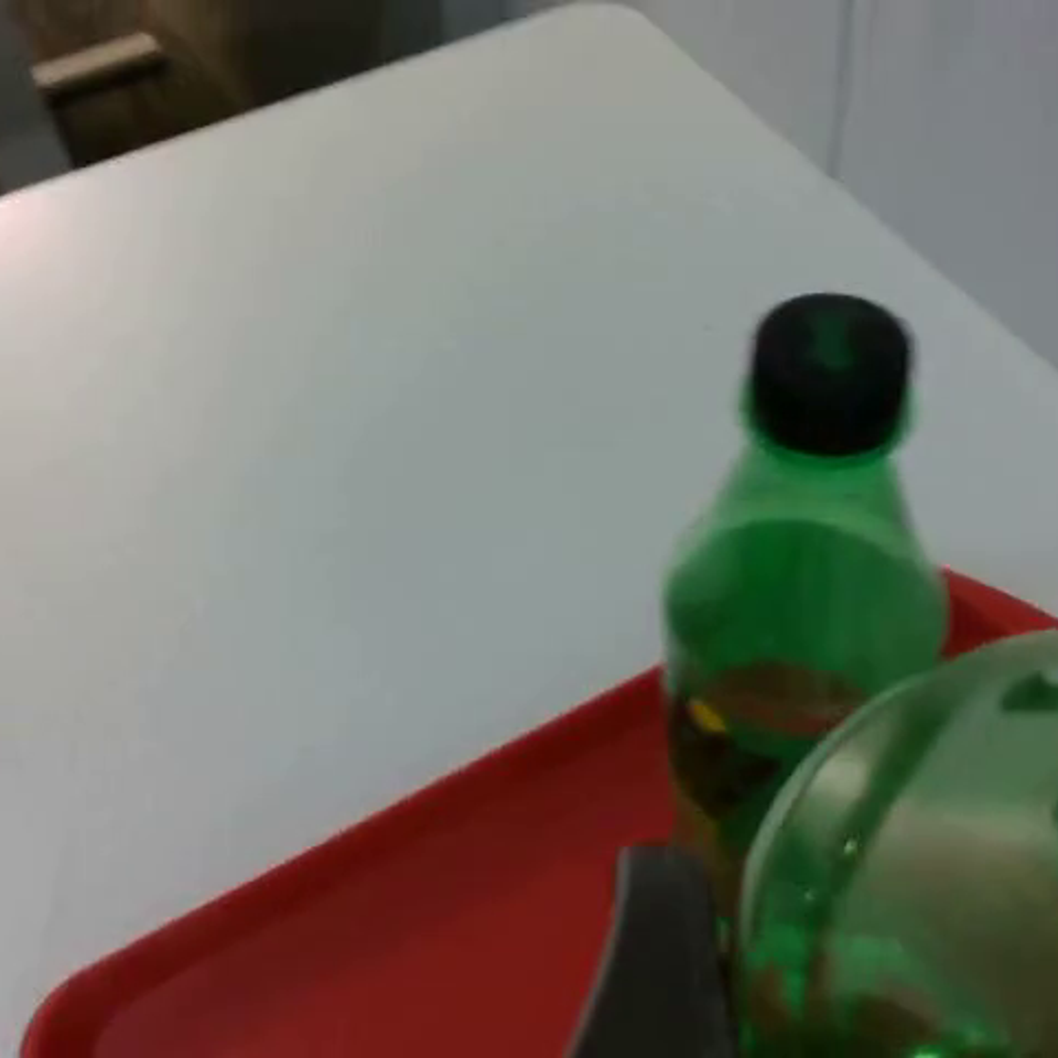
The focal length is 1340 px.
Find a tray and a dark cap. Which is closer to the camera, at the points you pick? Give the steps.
Tray: at (441, 931), depth ≈ 42.8 cm
Dark cap: at (827, 384), depth ≈ 23.7 cm
Compare the depths: 23.7 < 42.8
Closer: dark cap
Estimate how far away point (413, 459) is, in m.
0.563
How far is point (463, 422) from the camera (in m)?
0.575
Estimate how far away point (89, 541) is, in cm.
54.6
